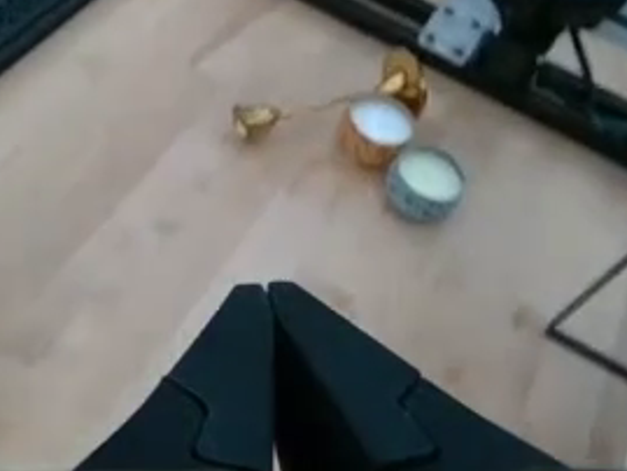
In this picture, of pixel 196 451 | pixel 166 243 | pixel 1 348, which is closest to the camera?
pixel 196 451

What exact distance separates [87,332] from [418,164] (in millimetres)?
304

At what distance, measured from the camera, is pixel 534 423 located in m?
0.572

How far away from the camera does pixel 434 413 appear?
7.2cm

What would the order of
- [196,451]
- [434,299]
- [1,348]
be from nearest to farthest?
[196,451] → [1,348] → [434,299]

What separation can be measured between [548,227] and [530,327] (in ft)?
0.355

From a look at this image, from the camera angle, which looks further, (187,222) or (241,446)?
(187,222)

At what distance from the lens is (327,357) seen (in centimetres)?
8.3

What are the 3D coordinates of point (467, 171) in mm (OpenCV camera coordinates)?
(133, -58, 698)

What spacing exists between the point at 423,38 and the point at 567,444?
39.1cm

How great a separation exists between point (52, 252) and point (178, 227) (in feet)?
0.322

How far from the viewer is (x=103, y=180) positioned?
0.578 meters

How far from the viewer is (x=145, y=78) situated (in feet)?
2.138

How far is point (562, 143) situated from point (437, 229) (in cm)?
18.9

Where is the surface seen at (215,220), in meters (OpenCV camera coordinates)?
(-0.078, -0.012, 0.589)

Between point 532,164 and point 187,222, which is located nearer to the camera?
point 187,222

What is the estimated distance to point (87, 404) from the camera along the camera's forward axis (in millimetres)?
479

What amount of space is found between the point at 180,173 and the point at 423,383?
54.3 cm

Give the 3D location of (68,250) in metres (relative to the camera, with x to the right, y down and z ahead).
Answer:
(-0.180, 0.012, 0.536)

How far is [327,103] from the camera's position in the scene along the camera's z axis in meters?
0.698

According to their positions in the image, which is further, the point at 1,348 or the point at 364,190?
the point at 364,190

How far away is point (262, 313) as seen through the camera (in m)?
0.095

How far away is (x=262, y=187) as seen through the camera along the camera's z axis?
0.621 meters
